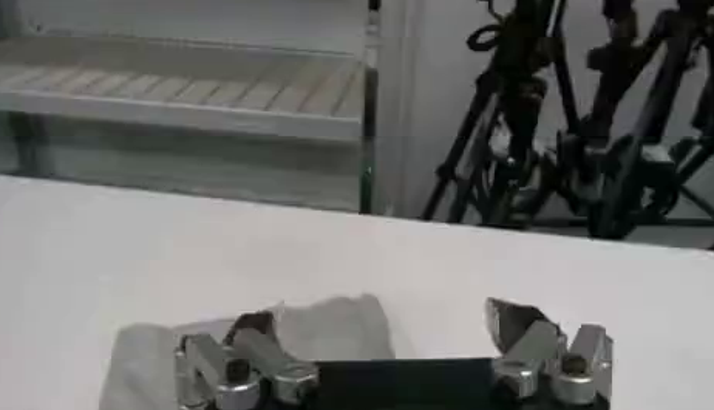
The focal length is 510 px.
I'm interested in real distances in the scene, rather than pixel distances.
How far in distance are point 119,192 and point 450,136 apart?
0.921m

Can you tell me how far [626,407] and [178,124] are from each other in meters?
0.778

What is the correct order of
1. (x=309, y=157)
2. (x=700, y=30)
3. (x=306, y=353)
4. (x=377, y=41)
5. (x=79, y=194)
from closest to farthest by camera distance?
1. (x=306, y=353)
2. (x=79, y=194)
3. (x=377, y=41)
4. (x=700, y=30)
5. (x=309, y=157)

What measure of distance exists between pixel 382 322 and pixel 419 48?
0.939m

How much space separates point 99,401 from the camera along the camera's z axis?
11.36 inches

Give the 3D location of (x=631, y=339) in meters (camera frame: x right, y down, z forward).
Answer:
(0.196, 0.096, 0.352)

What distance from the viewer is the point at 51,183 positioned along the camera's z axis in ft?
1.666

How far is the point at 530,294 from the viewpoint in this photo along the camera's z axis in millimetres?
389

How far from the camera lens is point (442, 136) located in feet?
4.208

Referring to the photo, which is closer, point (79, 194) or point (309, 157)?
point (79, 194)

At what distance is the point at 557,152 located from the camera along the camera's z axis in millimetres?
937

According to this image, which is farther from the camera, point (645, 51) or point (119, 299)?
point (645, 51)

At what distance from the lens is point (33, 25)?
121.1 centimetres

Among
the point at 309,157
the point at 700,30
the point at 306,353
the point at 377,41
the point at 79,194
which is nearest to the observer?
the point at 306,353

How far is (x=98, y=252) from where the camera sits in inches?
16.14

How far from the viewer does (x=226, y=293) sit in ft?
1.230

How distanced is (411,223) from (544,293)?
134 millimetres

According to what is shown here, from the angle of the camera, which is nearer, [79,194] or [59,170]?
[79,194]

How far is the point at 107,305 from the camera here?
1.176ft

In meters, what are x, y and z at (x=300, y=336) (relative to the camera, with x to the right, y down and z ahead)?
(-0.037, 0.087, 0.338)

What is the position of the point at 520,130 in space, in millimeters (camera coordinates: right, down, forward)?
(272, -123, 831)

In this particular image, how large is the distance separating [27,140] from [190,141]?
43.6cm

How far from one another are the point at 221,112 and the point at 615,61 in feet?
2.187
